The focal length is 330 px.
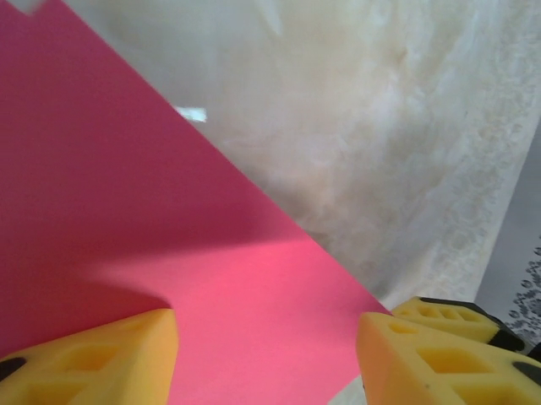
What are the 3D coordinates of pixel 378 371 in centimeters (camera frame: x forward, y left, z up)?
(7.8, -2.7, -3.9)

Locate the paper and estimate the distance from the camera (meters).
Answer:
[127, 211], 0.070 meters

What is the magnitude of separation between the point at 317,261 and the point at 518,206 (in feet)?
1.83

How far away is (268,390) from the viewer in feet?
0.45

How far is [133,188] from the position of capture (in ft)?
0.23

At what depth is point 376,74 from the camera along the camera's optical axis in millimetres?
151

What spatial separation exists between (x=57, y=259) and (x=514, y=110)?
40.2 centimetres

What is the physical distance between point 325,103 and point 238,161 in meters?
0.05

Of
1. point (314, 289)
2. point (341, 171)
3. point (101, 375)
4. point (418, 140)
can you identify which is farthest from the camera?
point (418, 140)

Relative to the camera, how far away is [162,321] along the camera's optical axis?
0.08 metres

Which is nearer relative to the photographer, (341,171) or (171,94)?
(171,94)

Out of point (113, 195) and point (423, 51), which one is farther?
point (423, 51)

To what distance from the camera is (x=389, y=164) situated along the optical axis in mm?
186

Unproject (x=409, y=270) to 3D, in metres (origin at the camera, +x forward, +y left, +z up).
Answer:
(0.264, -0.115, -0.052)

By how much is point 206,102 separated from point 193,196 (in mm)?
35

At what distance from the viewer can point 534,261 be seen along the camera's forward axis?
1.729 feet

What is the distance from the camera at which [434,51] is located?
0.18 metres

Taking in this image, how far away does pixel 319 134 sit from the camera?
13.8 centimetres
